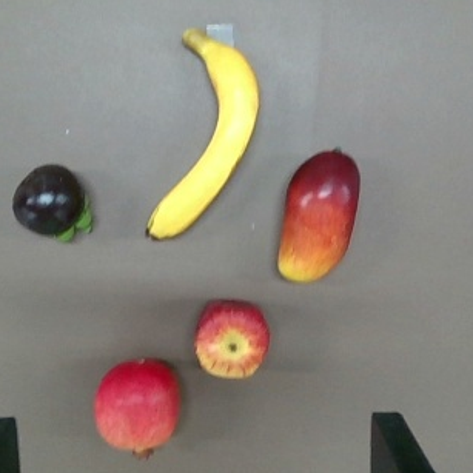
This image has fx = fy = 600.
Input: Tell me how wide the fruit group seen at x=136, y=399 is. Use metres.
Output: I'd estimate 0.073 meters.
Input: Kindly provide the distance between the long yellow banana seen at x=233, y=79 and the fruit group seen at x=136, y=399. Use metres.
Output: The distance is about 0.287 meters.
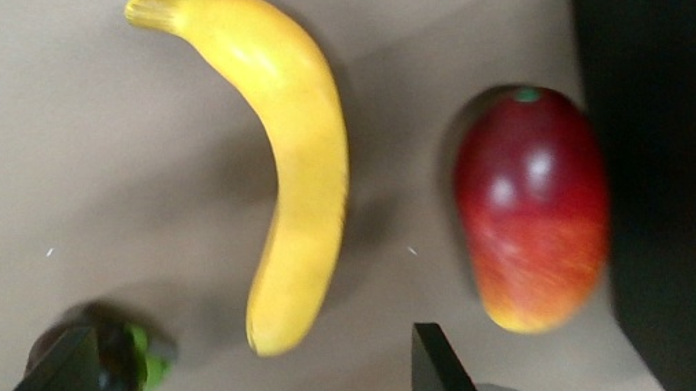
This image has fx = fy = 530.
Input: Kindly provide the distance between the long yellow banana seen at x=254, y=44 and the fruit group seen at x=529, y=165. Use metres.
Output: The distance is about 0.121 meters.
